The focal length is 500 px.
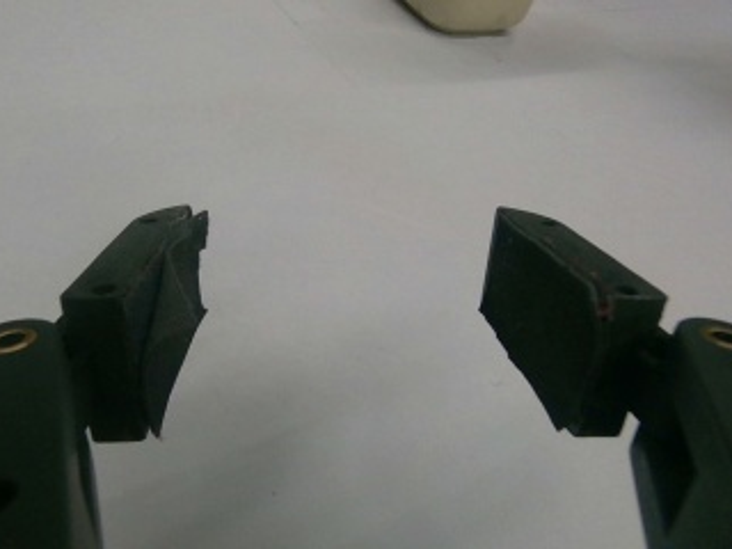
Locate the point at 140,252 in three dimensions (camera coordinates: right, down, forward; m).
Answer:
(-0.040, -0.004, 0.084)

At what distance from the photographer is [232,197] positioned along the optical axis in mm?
184

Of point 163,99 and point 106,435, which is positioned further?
point 163,99

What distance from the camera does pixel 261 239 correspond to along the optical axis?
6.86 inches

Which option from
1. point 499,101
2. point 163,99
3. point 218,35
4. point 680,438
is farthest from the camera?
point 499,101

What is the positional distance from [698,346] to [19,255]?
0.555 feet

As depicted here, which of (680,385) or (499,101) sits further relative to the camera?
(499,101)

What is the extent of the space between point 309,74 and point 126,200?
0.424 feet

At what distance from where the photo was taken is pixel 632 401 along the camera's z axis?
84 mm

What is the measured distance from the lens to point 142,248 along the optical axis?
0.281 feet

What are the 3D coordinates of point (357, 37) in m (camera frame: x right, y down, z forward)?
(-0.005, -0.141, 0.297)

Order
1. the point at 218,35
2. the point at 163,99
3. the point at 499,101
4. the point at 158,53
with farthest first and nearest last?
the point at 499,101 → the point at 218,35 → the point at 158,53 → the point at 163,99

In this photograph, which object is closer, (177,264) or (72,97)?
(177,264)

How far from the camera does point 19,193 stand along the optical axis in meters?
0.158

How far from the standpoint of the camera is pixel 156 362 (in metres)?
0.083

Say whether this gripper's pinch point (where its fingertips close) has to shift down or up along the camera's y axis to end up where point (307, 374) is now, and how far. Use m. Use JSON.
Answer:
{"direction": "down", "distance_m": 0.034}

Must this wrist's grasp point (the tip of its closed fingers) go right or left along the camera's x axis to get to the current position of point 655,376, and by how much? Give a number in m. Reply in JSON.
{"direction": "right", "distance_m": 0.049}

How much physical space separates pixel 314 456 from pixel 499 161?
6.89 inches

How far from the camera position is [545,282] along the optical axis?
0.307 ft

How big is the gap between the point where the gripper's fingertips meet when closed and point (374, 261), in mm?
75

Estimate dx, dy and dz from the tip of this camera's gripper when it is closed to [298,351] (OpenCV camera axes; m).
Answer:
(-0.015, 0.028, 0.042)

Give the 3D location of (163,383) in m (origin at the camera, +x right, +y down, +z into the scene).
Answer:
(-0.037, 0.020, 0.087)

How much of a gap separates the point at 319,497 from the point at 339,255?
0.084m

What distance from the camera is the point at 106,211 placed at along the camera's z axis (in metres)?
0.163

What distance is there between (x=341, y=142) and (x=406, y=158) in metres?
0.030

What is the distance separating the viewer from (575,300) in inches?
3.37

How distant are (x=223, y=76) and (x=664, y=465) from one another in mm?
231
